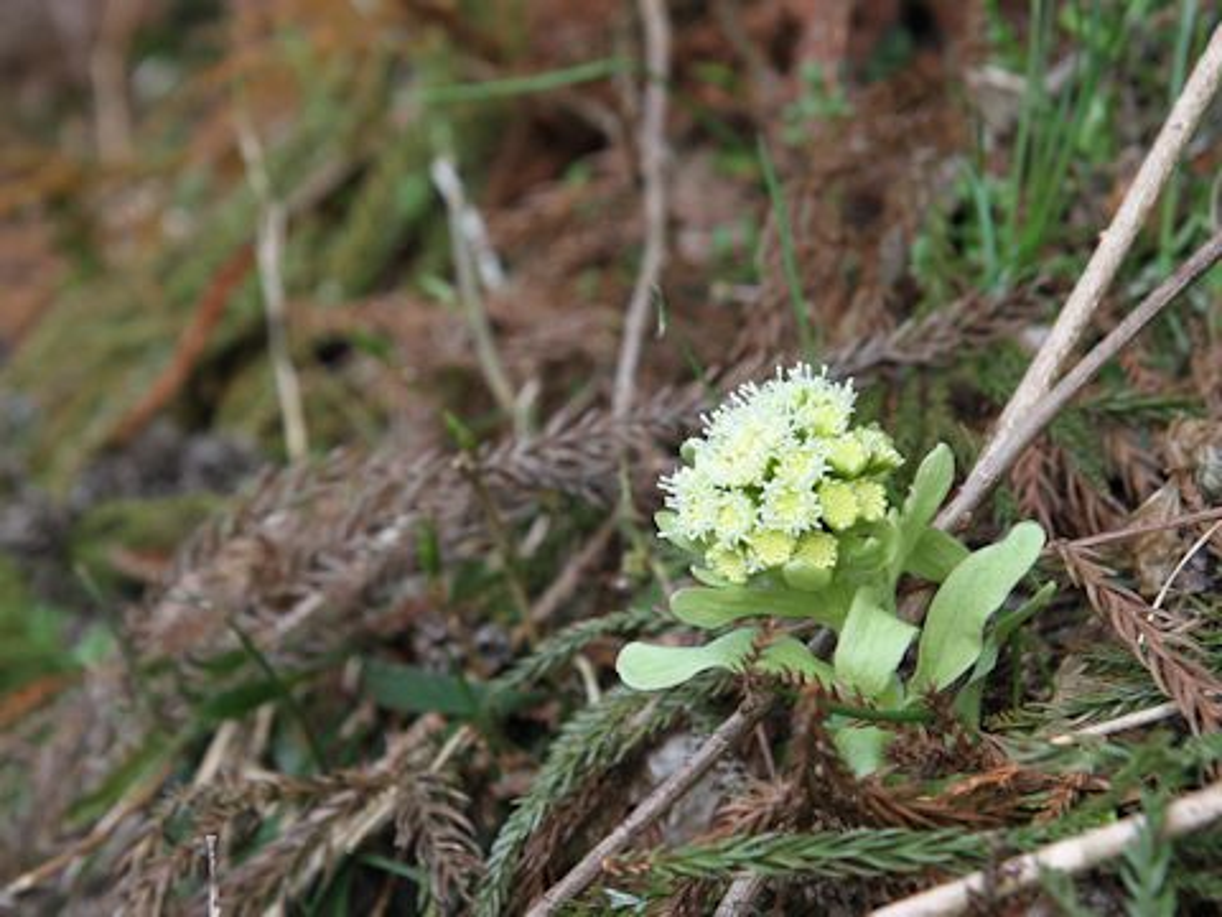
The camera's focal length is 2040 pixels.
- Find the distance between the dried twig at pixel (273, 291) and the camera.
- The camera is 0.91 metres from the dried twig at pixel (273, 291).
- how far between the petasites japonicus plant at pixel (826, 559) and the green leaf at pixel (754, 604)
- My estimate is 0.03 metres.
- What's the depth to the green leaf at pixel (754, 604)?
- 0.50 metres or so.
